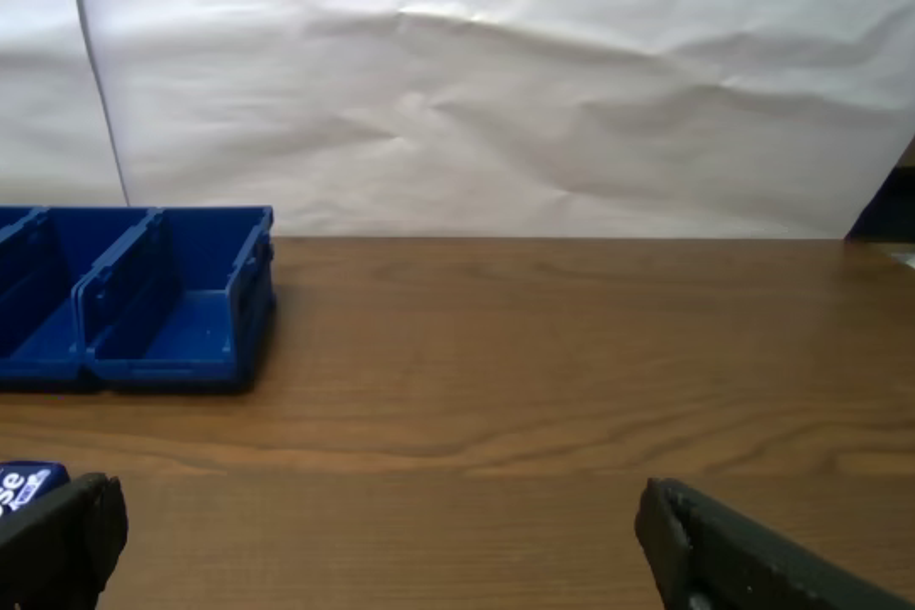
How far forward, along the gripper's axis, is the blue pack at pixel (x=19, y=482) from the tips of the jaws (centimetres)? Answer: around 12.3 centimetres
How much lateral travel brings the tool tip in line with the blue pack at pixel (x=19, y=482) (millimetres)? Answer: left: 185 millimetres
